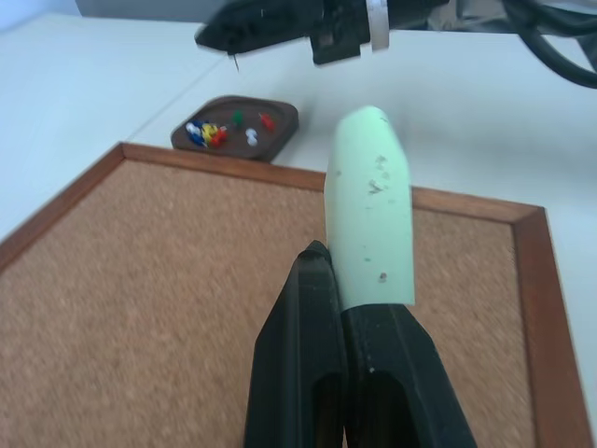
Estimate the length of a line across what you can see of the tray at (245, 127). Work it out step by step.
Physical span ≈ 9.0 cm
Edge pixels: (188, 119), (293, 134)
Span in pixels = √((293 − 188)² + (134 − 119)²) = 106 px
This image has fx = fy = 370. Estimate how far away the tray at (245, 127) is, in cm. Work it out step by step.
Depth = focal length × physical span / span in pixels = 370 × 9.0 / 106 = 31.4 cm
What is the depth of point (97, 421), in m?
0.14
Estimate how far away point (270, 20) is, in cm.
20.9
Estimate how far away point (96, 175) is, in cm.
25.3
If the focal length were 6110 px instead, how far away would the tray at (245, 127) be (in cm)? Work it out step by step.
Depth = focal length × physical span / span in pixels = 6110 × 9.0 / 106 = 518.8 cm
